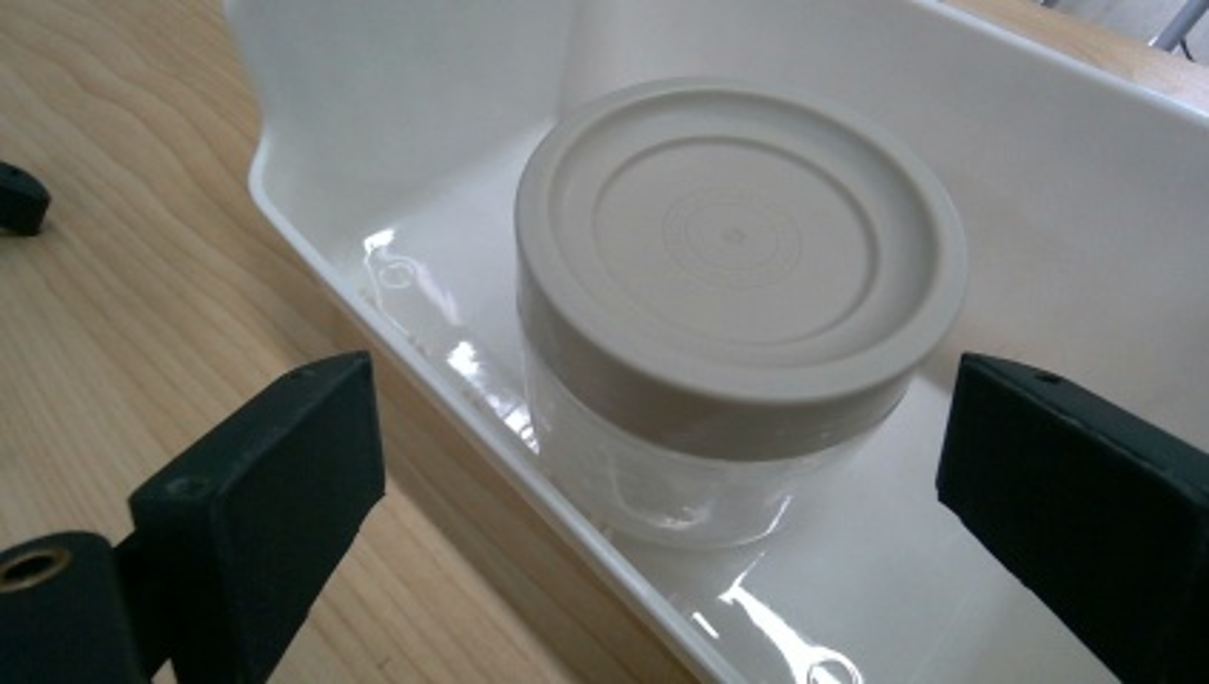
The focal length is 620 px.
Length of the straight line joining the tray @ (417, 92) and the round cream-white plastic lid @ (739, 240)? 14.0 centimeters
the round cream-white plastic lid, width 7.1 centimeters
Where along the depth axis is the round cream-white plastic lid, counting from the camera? 11.2 centimeters
